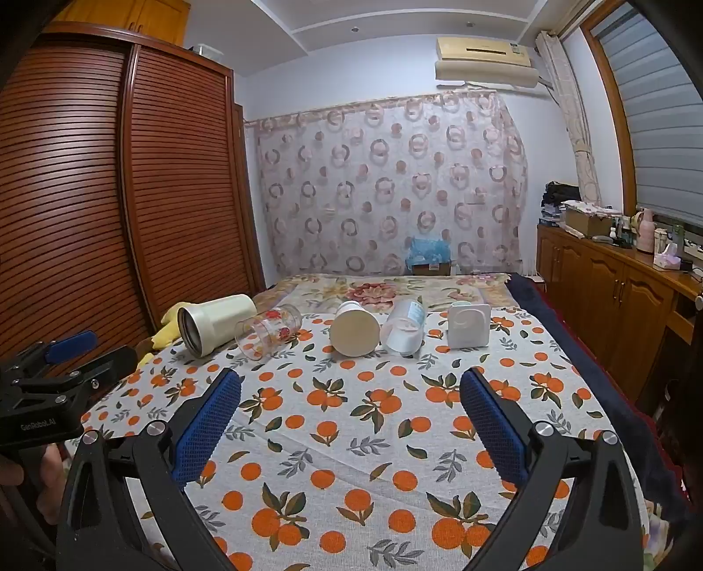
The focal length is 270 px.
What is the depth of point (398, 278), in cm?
156.4
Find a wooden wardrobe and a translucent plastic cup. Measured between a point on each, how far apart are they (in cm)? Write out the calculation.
Wooden wardrobe: at (125, 201), depth: about 67.3 cm
Translucent plastic cup: at (264, 332), depth: about 37.7 cm
Gap across the image: about 78.1 cm
Depth gap = 67.3 - 37.7 = 29.6 cm
Distance = sqrt(gap across the image^2 + depth gap^2) = sqrt(78.1^2 + 29.6^2) = 83.5 cm
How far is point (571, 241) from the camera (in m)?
1.32
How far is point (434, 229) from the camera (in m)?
2.10
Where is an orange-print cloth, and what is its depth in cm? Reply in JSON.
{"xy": [342, 462], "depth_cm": 21.0}
